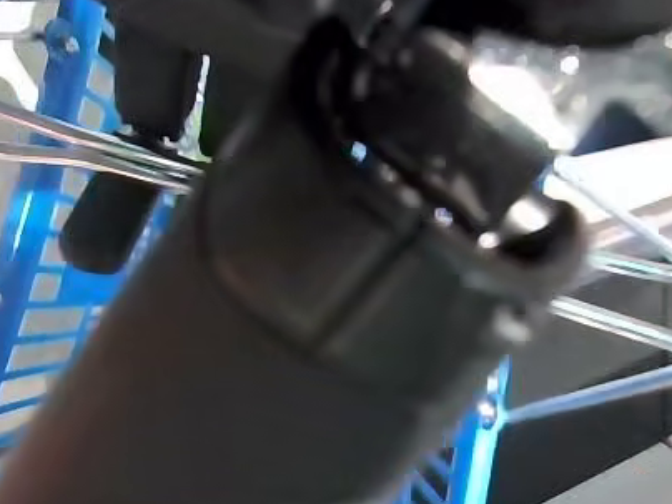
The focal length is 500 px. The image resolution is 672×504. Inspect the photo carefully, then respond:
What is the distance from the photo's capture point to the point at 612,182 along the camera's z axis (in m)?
0.70

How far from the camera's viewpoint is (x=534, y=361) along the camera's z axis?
57.1cm

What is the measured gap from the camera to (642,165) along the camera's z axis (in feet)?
2.32

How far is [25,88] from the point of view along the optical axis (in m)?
0.45

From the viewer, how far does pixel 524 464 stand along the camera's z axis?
597 millimetres

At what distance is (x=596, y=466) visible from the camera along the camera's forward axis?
0.63 meters

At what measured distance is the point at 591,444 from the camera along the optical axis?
2.057ft

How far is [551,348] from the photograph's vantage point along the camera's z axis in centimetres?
57.4

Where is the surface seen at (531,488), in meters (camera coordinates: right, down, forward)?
(0.241, 0.291, 0.608)

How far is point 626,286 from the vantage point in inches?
23.03
